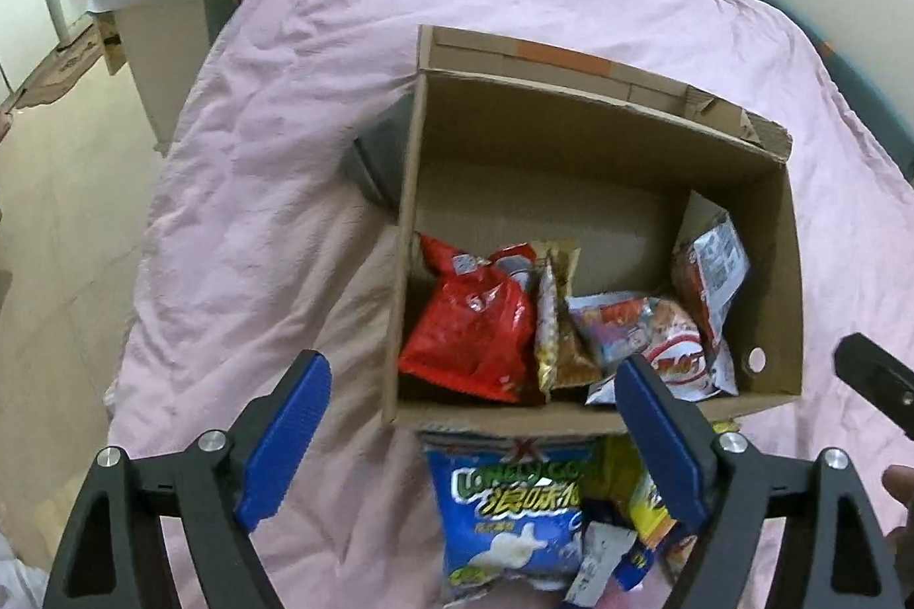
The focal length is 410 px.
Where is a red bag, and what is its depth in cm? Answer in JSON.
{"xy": [470, 342], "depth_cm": 21.4}
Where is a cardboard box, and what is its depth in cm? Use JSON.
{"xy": [529, 139], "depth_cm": 26.6}
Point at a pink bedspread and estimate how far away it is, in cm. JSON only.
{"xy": [268, 258], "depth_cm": 27.9}
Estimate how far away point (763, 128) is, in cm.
27.6
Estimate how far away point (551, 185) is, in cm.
31.3
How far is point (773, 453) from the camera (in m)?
0.255
